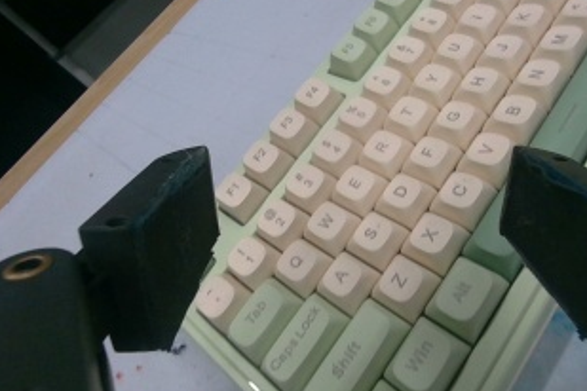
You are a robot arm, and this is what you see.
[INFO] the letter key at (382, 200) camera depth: 15.3 cm
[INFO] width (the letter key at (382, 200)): 1.5 cm
